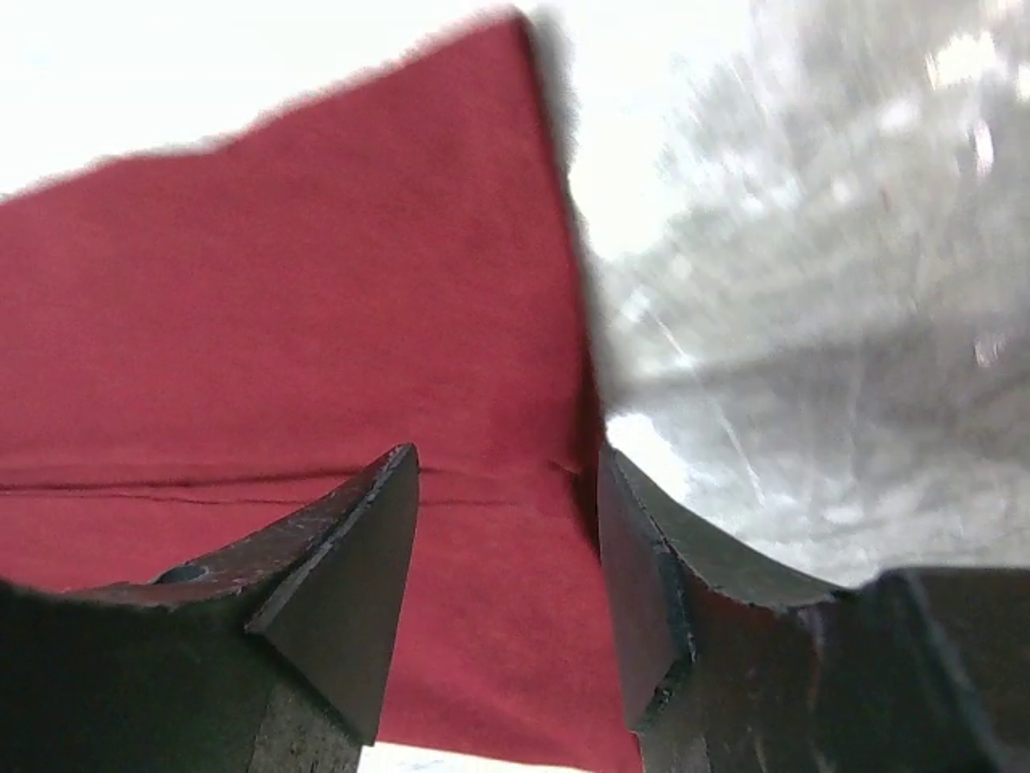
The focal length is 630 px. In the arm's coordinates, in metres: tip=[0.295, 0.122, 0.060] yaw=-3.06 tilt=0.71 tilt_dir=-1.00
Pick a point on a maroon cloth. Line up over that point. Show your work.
Maroon cloth: at (316, 293)
Spot straight below the gripper: (570, 407)
Error right in the image ≈ -0.090 m
Error up in the image ≈ 0.030 m
Image right, in the arm's axes = (cos(yaw), sin(yaw)) = (cos(-3.06), sin(-3.06)) = (-0.997, -0.082)
Image up, in the arm's axes = (-sin(yaw), cos(yaw)) = (0.082, -0.997)
Move = error right × image right + error up × image up = -0.090 × (-0.997, -0.082) + 0.030 × (0.082, -0.997) = (0.092, -0.023) m
Target = tip + move = (0.295, 0.122) + (0.092, -0.023) = (0.387, 0.099) m
Distance to move = √(0.092² + (-0.023)²) = 0.095 m
Already lined up (within 0.02 m)? 0.095 ≥ 0.02, so no
